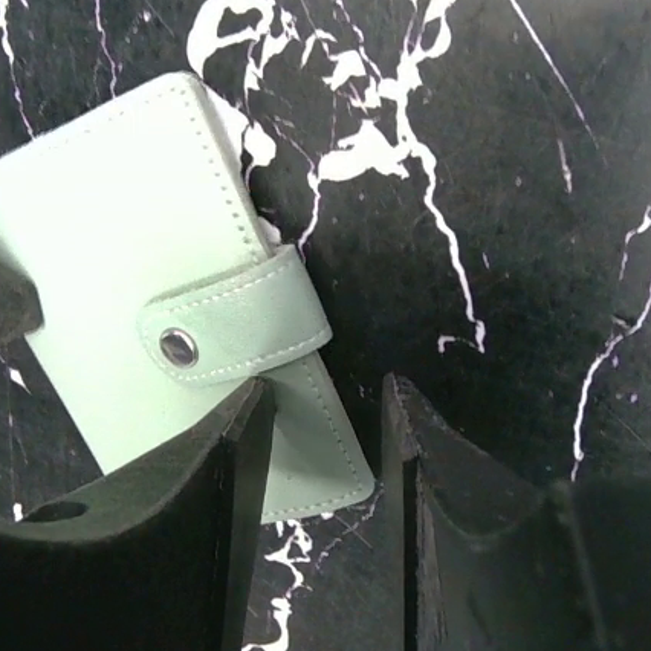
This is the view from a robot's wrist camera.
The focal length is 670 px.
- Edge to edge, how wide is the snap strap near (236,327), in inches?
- 0.9 inches
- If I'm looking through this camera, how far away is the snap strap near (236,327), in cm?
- 14.1 centimetres
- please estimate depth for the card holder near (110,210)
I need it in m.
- 0.144 metres
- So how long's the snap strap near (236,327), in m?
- 0.040 metres
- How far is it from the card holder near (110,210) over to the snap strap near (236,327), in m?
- 0.038 metres
